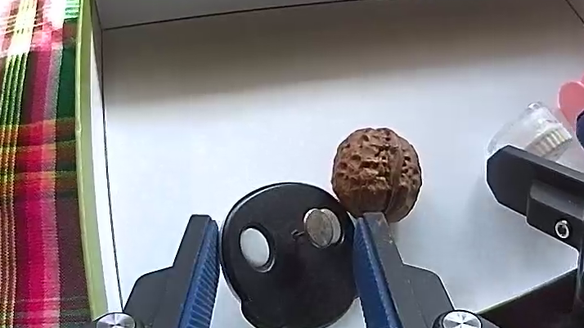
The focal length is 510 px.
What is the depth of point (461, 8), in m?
0.225
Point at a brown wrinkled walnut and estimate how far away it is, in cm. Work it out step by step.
Pixel: (377, 166)
Edges: (333, 166), (421, 180)
Size in pixels = √((421 − 333)² + (180 − 166)²) = 89 px
Physical size ≈ 2.7 cm
Depth = focal length × physical size / size in pixels = 510 × 2.7 / 89 = 15.5 cm
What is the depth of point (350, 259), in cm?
12.5
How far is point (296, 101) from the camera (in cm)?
18.1
